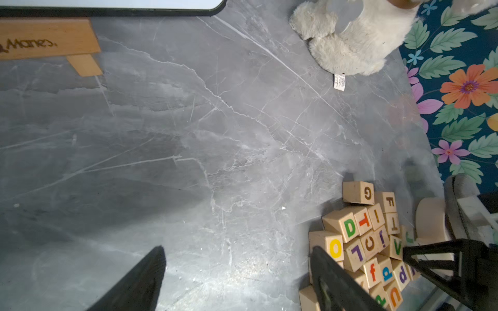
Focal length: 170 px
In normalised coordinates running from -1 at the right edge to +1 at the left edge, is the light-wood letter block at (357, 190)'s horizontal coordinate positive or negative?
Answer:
Negative
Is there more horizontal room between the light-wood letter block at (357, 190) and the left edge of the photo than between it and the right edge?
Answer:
Yes
